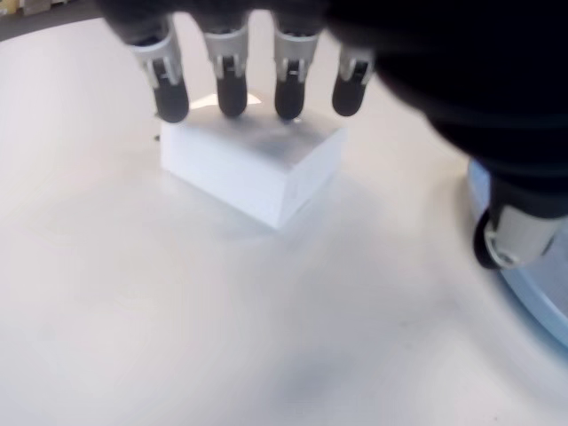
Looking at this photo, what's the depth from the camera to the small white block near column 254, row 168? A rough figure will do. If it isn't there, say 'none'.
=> 5 inches.
